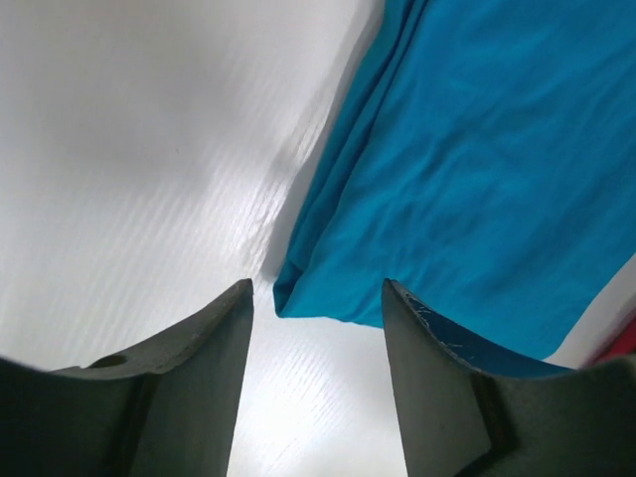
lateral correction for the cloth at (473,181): Right
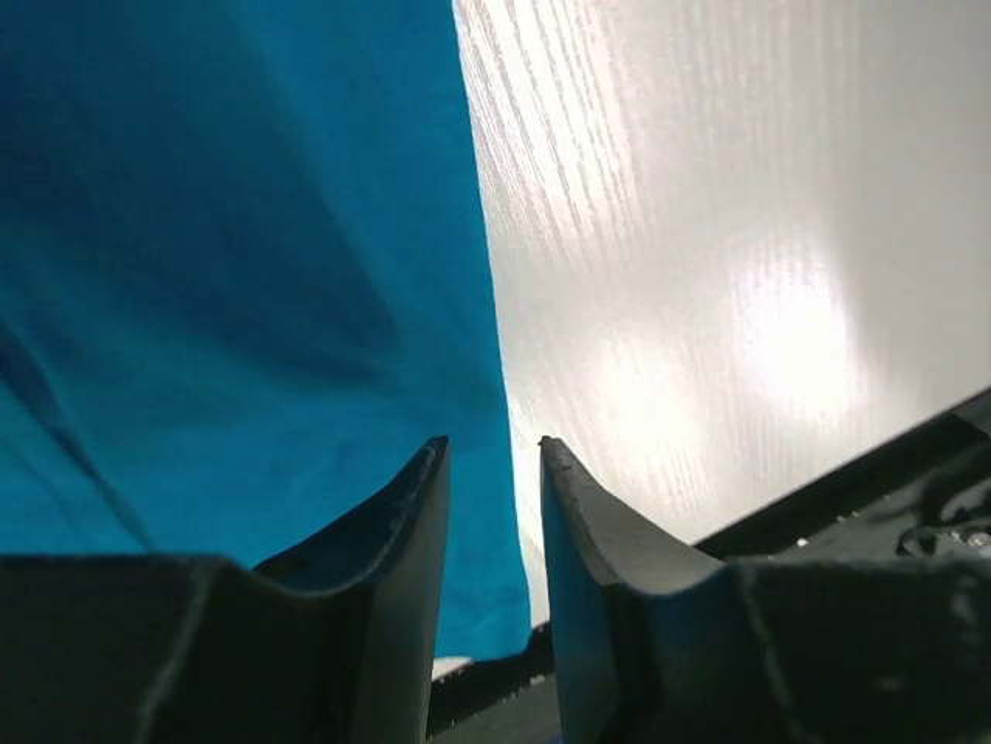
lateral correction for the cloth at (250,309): Left
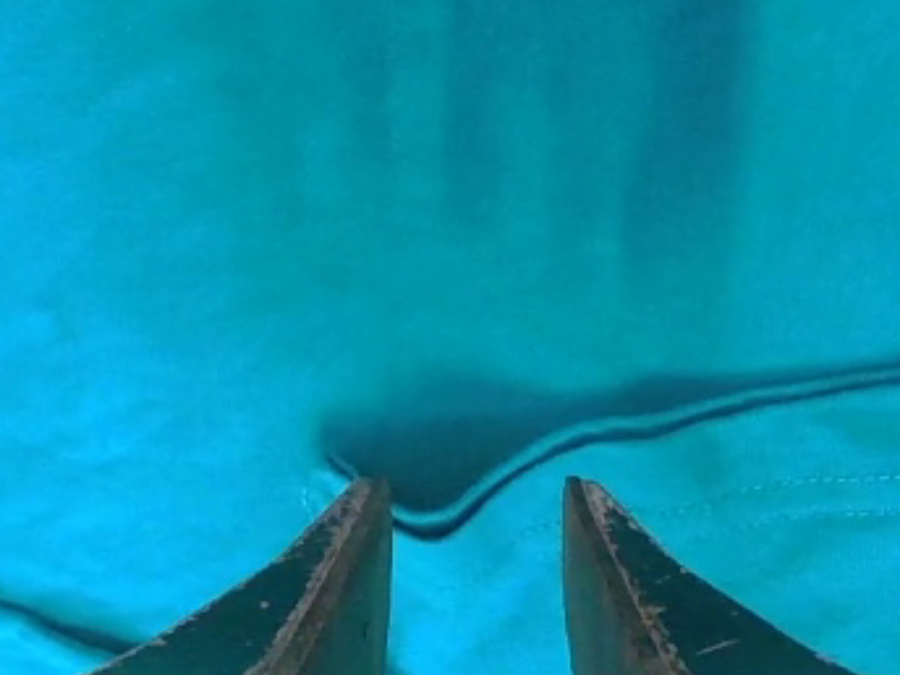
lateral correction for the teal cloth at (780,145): Right
